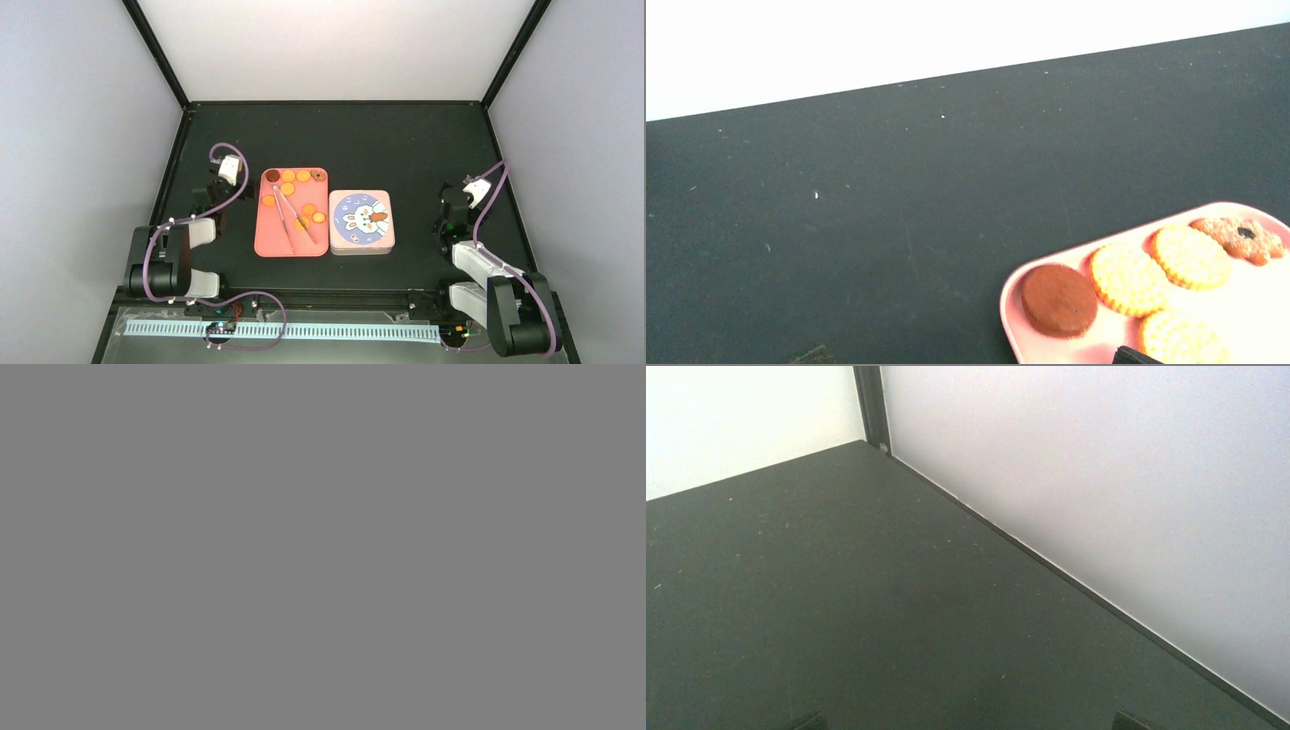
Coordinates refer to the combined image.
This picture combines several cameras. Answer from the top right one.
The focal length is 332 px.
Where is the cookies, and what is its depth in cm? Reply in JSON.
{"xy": [1127, 279], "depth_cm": 21.3}
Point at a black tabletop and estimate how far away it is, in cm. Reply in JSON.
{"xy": [873, 228], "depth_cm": 26.9}
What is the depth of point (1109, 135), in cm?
35.9
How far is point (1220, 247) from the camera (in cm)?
22.9
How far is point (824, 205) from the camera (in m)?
0.291
